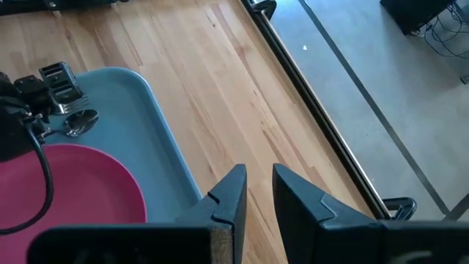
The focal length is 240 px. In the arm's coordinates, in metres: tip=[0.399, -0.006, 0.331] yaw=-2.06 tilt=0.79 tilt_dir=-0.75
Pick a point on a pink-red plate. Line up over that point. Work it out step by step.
Pink-red plate: at (98, 198)
Spot straight below the gripper: (197, 215)
Error right in the image ~ -0.159 m
Error up in the image ~ 0.023 m
Image right, in the arm's axes = (cos(yaw), sin(yaw)) = (cos(-2.06), sin(-2.06)) = (-0.470, -0.883)
Image up, in the arm's axes = (-sin(yaw), cos(yaw)) = (0.883, -0.470)
Move = error right * image right + error up * image up = -0.159 * (-0.470, -0.883) + 0.023 * (0.883, -0.470) = (0.095, 0.130) m
Goal = tip + move = (0.399, -0.006) + (0.095, 0.130) = (0.494, 0.124) m
Length of the move = sqrt(0.095**2 + 0.130**2) = 0.161 m
Lined up to begin with (within 0.02 m)? 0.161 >= 0.02, so no
